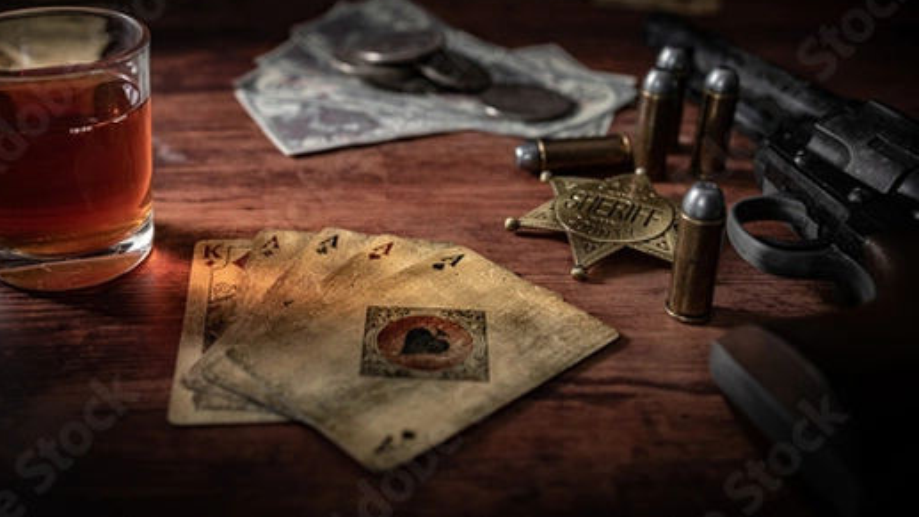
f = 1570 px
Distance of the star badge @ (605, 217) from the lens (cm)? 47.1 centimetres
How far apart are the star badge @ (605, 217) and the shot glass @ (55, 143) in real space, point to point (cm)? 16.3 centimetres
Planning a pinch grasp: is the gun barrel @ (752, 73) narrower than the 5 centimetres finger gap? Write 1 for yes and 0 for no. 1
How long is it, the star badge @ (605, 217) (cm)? 5.1 centimetres
